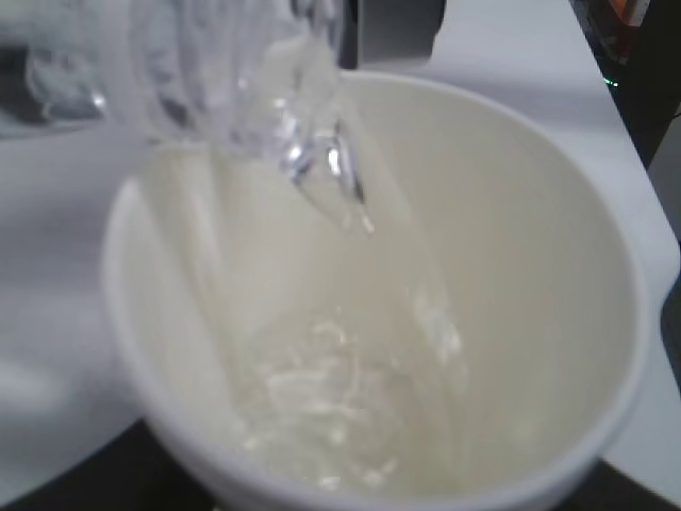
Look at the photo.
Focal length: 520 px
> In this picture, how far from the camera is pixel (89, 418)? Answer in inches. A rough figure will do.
Roughly 7 inches
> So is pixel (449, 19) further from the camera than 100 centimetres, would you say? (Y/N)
N
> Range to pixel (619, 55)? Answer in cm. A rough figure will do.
Roughly 152 centimetres
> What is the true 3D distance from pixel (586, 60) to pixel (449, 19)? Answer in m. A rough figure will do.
Roughly 0.11 metres
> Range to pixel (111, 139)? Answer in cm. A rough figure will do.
Roughly 30 centimetres
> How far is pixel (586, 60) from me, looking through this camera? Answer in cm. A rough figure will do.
Roughly 39 centimetres
